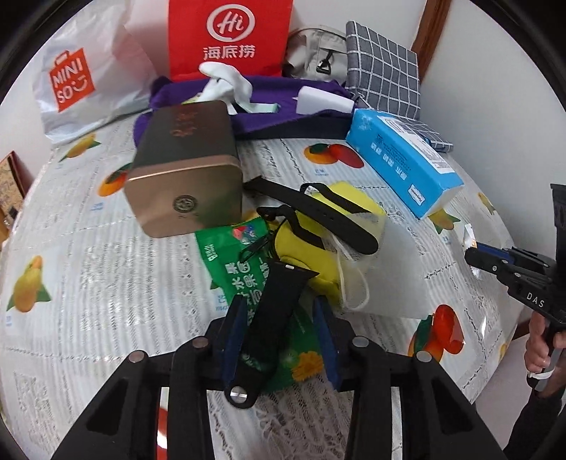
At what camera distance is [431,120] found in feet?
1.659

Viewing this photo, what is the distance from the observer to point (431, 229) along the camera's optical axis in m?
0.213

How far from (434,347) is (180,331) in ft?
0.656

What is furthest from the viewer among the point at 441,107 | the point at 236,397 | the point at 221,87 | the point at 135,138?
the point at 441,107

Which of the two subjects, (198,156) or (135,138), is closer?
(198,156)

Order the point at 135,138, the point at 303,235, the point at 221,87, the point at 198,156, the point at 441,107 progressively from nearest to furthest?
the point at 198,156, the point at 303,235, the point at 135,138, the point at 221,87, the point at 441,107

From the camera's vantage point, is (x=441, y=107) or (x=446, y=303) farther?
(x=441, y=107)

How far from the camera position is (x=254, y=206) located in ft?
0.618

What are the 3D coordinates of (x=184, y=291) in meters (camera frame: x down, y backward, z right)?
(0.031, -0.137, -0.065)

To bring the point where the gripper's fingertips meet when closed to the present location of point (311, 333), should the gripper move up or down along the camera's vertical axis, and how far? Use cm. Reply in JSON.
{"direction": "down", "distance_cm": 1.9}

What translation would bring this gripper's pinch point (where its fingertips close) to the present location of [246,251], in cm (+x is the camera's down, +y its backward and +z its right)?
(-3.0, -2.3, -2.3)

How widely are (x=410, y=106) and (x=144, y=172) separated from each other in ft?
1.983

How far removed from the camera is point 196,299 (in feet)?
0.445

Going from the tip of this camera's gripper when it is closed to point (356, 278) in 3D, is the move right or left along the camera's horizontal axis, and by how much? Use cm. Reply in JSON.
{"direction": "right", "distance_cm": 4.7}

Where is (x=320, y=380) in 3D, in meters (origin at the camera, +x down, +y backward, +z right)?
(0.086, -0.118, 0.026)

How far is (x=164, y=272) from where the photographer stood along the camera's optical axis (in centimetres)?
14.2

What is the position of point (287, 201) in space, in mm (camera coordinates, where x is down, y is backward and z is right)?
(-34, -167, 6)

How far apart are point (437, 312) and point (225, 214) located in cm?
20.4

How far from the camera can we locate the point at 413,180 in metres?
0.202

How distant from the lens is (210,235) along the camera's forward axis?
0.159 meters

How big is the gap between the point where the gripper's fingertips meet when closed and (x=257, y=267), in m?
0.030

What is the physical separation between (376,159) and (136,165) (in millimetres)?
260

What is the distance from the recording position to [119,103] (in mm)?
229

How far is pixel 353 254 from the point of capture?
0.443 ft

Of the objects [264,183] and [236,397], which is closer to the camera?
[236,397]

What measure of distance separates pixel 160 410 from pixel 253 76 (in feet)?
1.614
